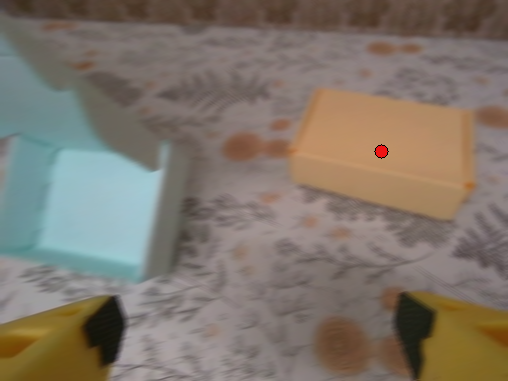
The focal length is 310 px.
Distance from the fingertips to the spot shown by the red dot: 0.221 meters.
